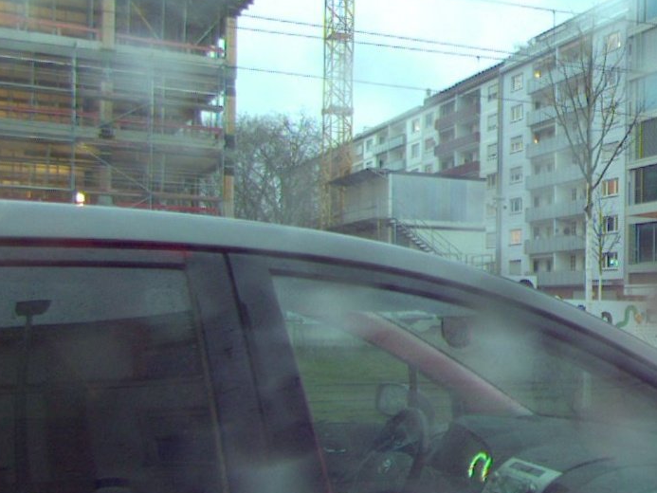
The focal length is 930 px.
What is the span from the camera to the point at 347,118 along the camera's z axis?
222 ft

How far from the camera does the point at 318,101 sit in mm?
67701

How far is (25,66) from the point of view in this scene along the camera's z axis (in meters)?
48.7

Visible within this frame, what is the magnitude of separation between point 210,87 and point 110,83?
836cm

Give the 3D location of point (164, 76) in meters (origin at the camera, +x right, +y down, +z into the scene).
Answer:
(-7.49, -7.74, 47.64)

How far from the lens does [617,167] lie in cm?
7302

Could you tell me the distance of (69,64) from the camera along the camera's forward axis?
140ft

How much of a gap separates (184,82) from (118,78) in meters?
3.12

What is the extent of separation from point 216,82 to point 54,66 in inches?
311

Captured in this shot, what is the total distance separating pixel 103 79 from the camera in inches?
1760

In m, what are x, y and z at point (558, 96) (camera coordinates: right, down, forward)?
(2.96, -1.87, 11.79)

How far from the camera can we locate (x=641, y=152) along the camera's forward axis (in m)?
62.8

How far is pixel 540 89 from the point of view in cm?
1181

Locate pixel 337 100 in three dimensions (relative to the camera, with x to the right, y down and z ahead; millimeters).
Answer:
(879, -9850, 67655)

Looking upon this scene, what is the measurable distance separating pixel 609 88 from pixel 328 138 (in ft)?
183

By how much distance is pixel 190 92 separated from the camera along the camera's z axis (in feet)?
170
